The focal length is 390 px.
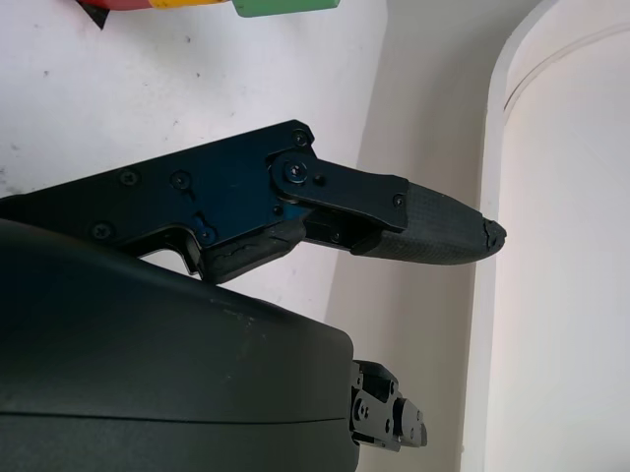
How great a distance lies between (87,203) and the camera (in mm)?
68

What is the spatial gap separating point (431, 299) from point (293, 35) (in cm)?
41.2

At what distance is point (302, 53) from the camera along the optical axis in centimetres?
44.6

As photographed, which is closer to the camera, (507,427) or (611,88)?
(507,427)

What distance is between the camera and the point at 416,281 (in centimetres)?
60.8

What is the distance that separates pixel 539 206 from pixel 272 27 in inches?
21.77

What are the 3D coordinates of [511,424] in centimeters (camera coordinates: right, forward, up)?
(27.0, 55.1, -27.0)

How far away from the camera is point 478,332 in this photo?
0.507m

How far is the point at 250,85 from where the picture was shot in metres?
0.355

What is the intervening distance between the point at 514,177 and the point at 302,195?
73.2cm

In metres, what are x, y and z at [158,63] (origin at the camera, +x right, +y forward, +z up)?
(-0.109, 0.255, 0.115)

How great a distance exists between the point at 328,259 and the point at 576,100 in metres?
0.611

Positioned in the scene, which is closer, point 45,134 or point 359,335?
point 45,134

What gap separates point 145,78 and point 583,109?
825 mm

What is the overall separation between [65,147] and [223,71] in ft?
0.507

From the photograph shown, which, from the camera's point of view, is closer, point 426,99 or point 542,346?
point 542,346

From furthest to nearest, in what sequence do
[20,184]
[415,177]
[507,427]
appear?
[415,177] > [507,427] > [20,184]

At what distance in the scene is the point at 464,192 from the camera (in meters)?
0.671

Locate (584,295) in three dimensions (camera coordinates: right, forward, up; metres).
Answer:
(0.414, 0.609, -0.094)

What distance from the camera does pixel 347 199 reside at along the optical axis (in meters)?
0.088

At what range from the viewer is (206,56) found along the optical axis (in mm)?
296

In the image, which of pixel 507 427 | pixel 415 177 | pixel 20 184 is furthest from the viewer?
pixel 415 177

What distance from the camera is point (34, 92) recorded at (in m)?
0.187
